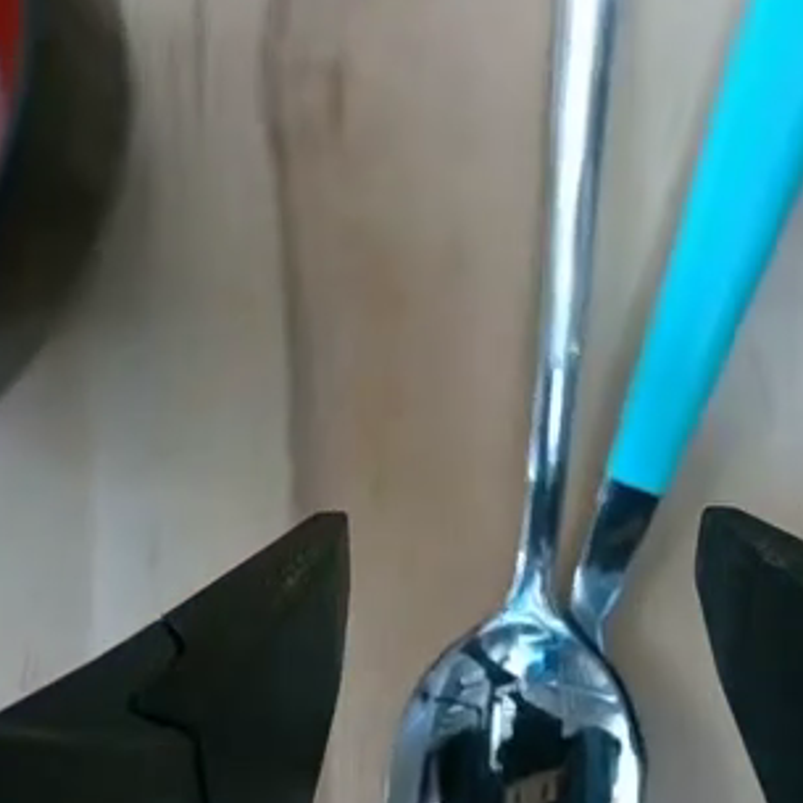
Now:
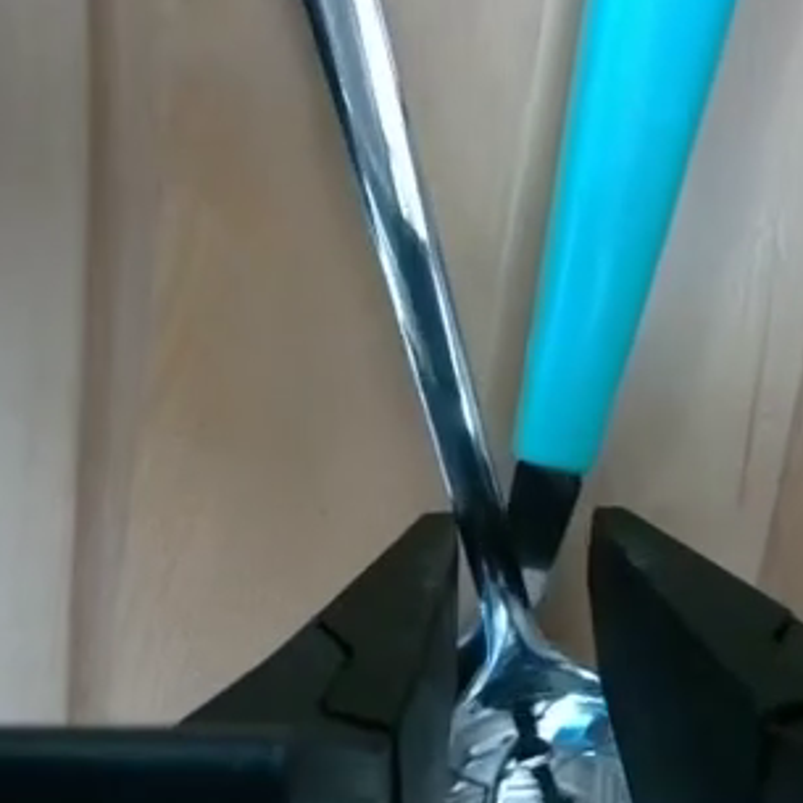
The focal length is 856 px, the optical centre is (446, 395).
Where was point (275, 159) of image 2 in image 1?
[415, 279]
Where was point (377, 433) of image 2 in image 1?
[513, 472]
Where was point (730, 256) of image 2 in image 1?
[774, 301]
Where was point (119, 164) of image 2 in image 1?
[308, 298]
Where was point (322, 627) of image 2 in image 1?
on the gripper
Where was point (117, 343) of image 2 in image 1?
[315, 426]
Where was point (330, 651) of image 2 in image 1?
on the gripper
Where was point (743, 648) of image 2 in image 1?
on the gripper
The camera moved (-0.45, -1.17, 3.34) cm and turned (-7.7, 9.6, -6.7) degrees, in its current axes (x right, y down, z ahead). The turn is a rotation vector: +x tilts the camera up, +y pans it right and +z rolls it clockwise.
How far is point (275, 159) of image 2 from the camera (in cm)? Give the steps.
Match in image 1: (415, 279)
Lens distortion: small
Without the rotation = (415, 279) rotated by (7.7, -9.6, 6.7) degrees = (288, 144)
Disparity in y = 144 - 159 = -15 px
Pixels from centre = 144 - 395 = -251 px
Depth = (focal length × move down - pixels from centre × move ahead) / disparity = (856 × (-1.17) - (-251) × 3.34) / (-15) = (-1001.52 - (-838.34)) / (-15) = -163.18 / (-15) = 10.9 cm
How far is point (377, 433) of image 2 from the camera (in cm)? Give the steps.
Match in image 1: (513, 472)
Lens distortion: small
Without the rotation = (513, 472) rotated by (7.7, -9.6, 6.7) degrees = (367, 356)
Disparity in y = 356 - 433 = -77 px
Pixels from centre = 356 - 395 = -39 px
Depth = (focal length × move down - pixels from centre × move ahead) / disparity = (856 × (-1.17) - (-39) × 3.34) / (-77) = (-1001.52 - (-130.26)) / (-77) = -871.26 / (-77) = 11.3 cm
